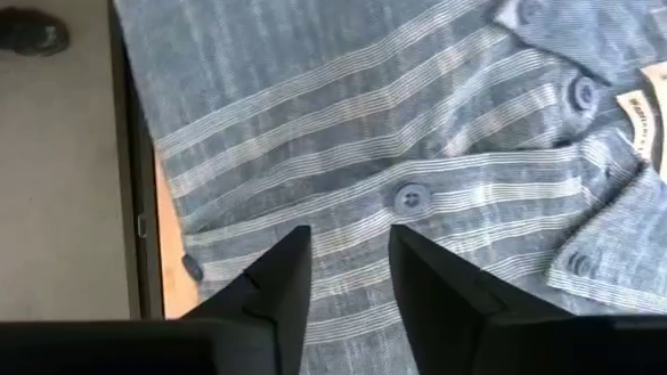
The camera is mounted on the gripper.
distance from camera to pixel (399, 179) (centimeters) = 17
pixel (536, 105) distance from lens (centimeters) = 18
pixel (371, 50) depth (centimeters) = 17
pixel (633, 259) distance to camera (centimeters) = 19
